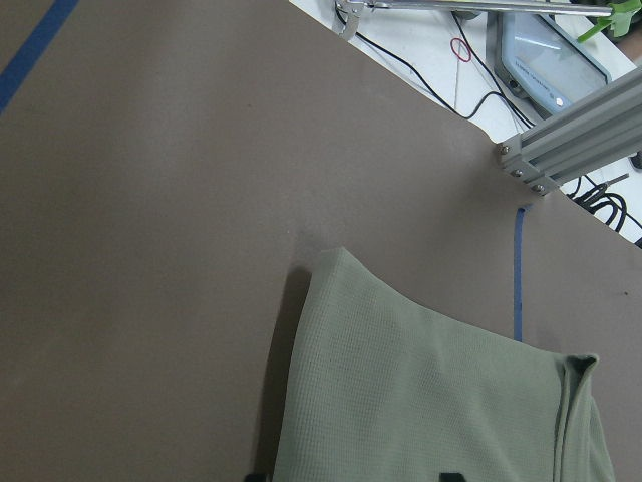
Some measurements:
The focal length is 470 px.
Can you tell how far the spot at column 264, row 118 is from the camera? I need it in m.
~0.322m.

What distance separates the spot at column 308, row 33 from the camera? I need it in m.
~0.373m.

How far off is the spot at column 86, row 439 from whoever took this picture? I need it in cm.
~20.9cm.

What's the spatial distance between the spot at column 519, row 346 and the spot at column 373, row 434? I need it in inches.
~6.6in.

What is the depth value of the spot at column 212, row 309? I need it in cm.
~25.9cm.

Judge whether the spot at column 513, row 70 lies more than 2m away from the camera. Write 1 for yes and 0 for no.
0

